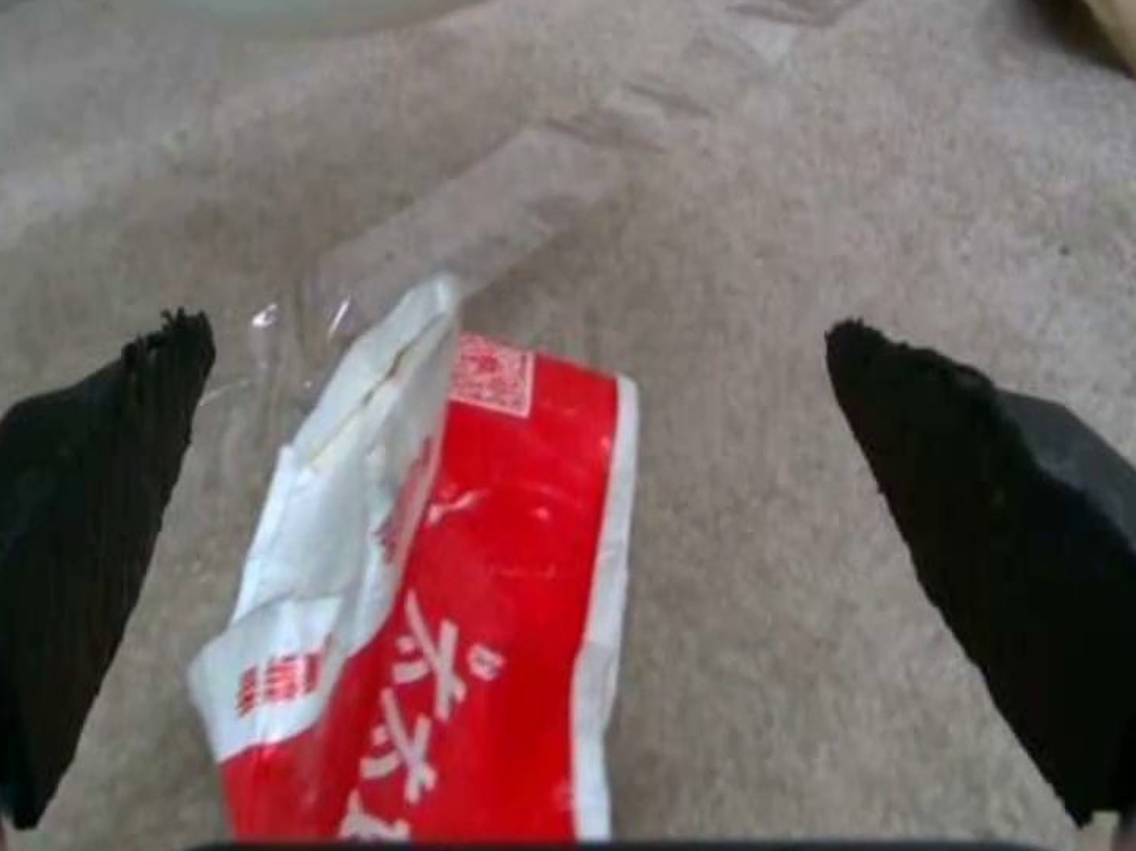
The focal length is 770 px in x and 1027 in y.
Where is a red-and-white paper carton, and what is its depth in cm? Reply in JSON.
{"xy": [406, 683], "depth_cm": 16.9}
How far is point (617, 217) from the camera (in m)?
0.322
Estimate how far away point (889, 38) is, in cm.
44.1
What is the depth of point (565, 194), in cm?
33.5
